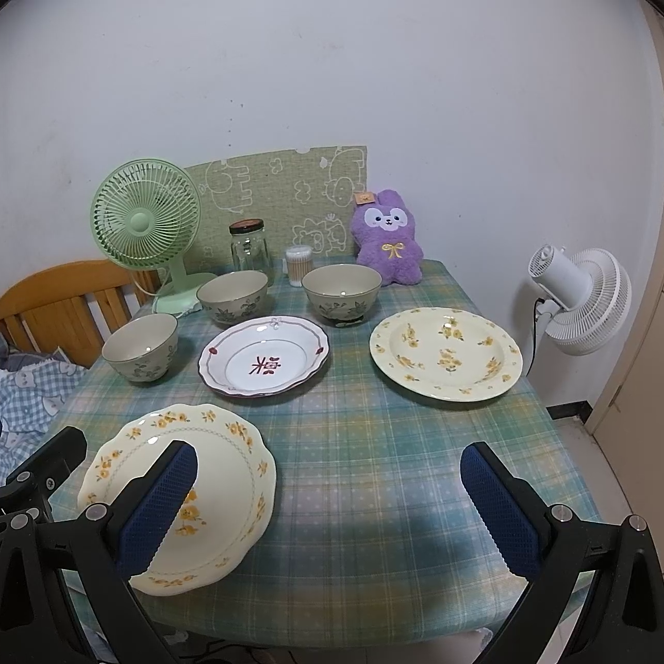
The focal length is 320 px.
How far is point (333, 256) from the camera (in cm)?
73.9
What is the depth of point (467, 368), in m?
0.392
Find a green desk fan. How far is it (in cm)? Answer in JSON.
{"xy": [145, 208], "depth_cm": 43.2}
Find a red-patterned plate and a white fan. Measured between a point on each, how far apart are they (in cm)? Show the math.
Red-patterned plate: pixel (268, 354), depth ≈ 44.8 cm
White fan: pixel (589, 287), depth ≈ 54.5 cm
Difference in the image plane ≈ 71.4 cm
Depth difference = 54.5 - 44.8 = 9.7 cm
Straight-line distance = √(difference in the image plane² + depth difference²) = √(71.4² + 9.7²) = 72.1 cm
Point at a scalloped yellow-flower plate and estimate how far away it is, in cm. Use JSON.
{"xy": [437, 352], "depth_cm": 42.7}
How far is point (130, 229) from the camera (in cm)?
44.2
